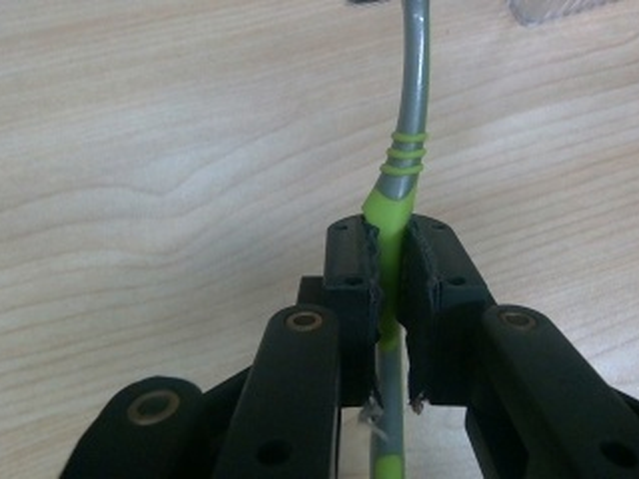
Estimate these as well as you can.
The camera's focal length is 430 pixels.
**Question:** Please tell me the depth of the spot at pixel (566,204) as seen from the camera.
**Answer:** 17.5 cm.

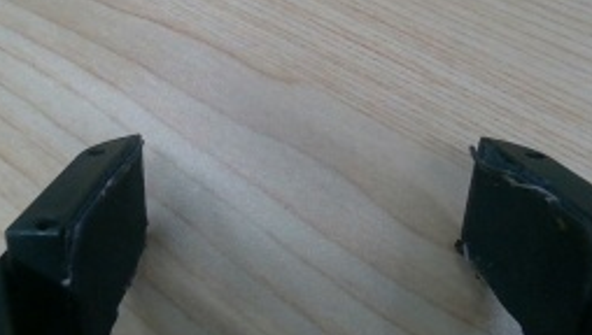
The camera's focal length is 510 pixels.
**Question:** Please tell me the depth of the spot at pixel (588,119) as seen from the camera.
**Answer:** 12.5 cm.

